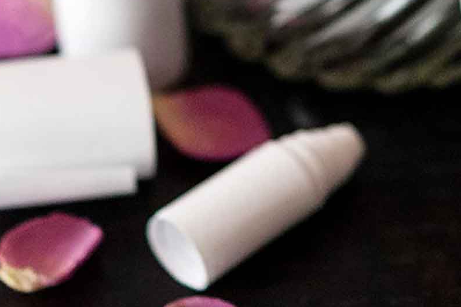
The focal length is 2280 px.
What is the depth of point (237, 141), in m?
0.36
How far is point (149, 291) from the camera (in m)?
0.34
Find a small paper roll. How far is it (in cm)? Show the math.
Location: (251, 203)
Endpoints: (160, 261), (359, 134)
Size in the image = √((359 − 160)² + (261 − 134)²) = 236 px
Physical size ≈ 3.5 cm
Distance = focal length × physical size / size in the image = 2280 × 3.5 / 236 = 33.8 cm
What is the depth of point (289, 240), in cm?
34.7
